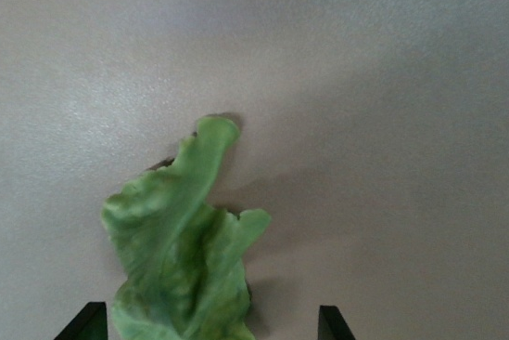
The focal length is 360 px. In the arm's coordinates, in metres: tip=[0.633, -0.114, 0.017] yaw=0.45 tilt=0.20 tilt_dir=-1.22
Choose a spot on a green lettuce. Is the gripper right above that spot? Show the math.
Green lettuce: pixel (182, 301)
Going straight down, the gripper lands at: (213, 323)
Offset right in the image ~ -0.011 m
Offset up in the image ~ 0.022 m
Image right, in the arm's axes = (cos(yaw), sin(yaw)) = (cos(0.45), sin(0.45)) = (0.900, 0.435)
Image up, in the arm's axes = (-sin(yaw), cos(yaw)) = (-0.435, 0.900)
Move = offset right * image right + offset up * image up = -0.011 * (0.900, 0.435) + 0.022 * (-0.435, 0.900) = (-0.019, 0.015) m
Target = tip + move = (0.633, -0.114) + (-0.019, 0.015) = (0.614, -0.099) m
Distance to move = sqrt((-0.019)**2 + 0.015**2) = 0.024 m
Lined up (within 0.02 m)? 0.024 >= 0.02, so no
